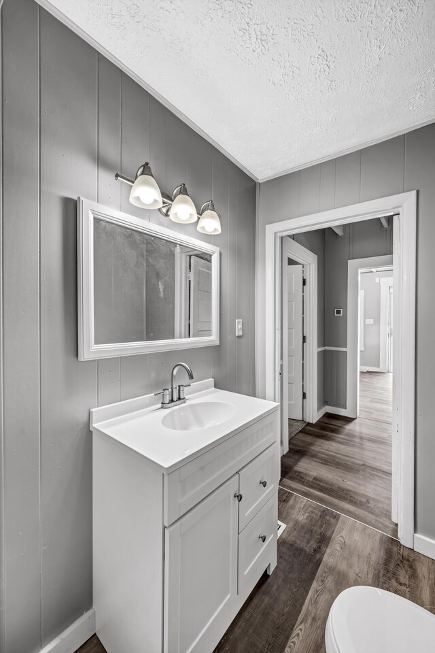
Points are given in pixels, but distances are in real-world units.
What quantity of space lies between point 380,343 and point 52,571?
24.4 feet

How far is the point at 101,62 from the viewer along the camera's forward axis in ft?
3.89

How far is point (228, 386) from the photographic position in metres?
1.94

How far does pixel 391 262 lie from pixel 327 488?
2.52 m

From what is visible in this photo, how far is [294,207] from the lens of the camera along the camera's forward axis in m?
2.05

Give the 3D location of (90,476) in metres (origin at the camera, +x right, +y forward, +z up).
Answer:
(-0.52, 1.17, -0.62)

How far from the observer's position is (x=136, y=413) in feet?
4.19

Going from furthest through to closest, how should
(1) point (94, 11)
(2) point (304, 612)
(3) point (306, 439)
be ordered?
(3) point (306, 439)
(2) point (304, 612)
(1) point (94, 11)

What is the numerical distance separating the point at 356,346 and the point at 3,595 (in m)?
3.67

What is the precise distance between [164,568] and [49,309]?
93 cm

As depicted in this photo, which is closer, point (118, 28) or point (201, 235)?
point (118, 28)

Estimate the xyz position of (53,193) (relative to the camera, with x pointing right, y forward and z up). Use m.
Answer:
(-0.60, 1.04, 0.49)

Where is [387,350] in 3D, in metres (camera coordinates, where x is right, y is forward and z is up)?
(4.12, 6.84, -0.58)

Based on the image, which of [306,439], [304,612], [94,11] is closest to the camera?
[94,11]

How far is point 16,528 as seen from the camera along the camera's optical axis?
0.96 meters

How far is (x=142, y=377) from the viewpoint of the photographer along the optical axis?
1354mm

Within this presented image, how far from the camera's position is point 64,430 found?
1.08 m

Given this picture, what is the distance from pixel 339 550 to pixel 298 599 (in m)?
0.42

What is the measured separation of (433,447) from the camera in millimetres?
1560

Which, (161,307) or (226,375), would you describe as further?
(226,375)

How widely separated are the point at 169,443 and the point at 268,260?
159 centimetres

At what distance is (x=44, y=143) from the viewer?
1.01 m

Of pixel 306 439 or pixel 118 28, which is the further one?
pixel 306 439
